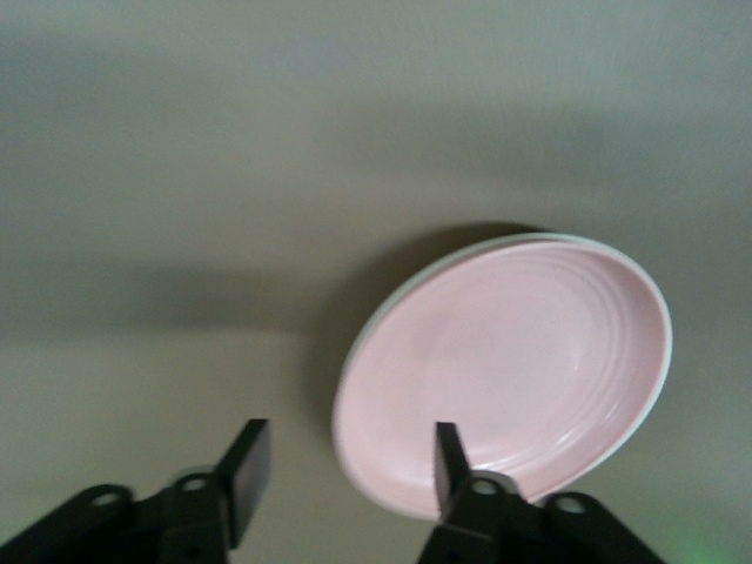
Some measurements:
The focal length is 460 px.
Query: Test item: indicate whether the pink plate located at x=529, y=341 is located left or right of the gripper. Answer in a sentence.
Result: The side of the gripper that the pink plate located at x=529, y=341 is on is the right.
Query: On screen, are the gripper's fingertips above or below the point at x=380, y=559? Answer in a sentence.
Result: The gripper's fingertips appear above the point at x=380, y=559 in the picture.
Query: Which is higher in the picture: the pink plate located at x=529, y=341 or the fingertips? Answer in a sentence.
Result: In the picture, the pink plate located at x=529, y=341 appears higher than the fingertips.
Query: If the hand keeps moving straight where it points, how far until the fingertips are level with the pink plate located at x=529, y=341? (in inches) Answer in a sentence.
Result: The axial distance from the jaws to the pink plate located at x=529, y=341 is 4.0 in.
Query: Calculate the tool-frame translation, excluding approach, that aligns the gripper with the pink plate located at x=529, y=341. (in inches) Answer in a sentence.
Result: In the gripper's frame, pointing the fingers straight at the pink plate located at x=529, y=341 calls for a shift of 3.8 in to the right and 0.9 in up.
